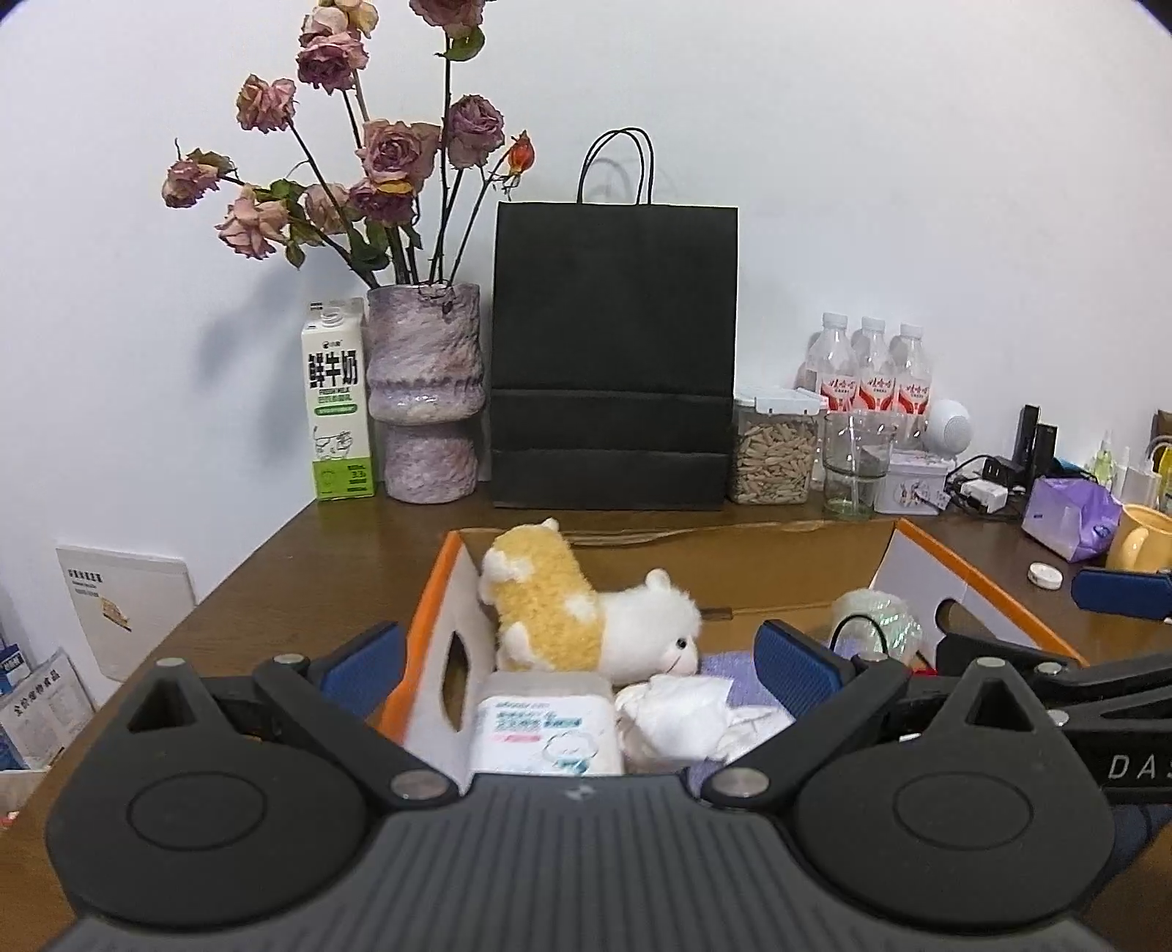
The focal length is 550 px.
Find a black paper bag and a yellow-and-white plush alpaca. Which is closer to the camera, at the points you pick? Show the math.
Black paper bag: at (616, 359), depth ~ 55.1 cm
Yellow-and-white plush alpaca: at (587, 623), depth ~ 28.3 cm
Depths: 28.3 < 55.1
Closer: yellow-and-white plush alpaca
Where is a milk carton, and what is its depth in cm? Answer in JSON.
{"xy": [338, 403], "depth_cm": 57.5}
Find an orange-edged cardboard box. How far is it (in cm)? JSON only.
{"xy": [433, 594], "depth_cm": 26.5}
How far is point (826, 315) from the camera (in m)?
0.606
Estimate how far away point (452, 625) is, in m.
0.278
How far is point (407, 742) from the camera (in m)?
0.179
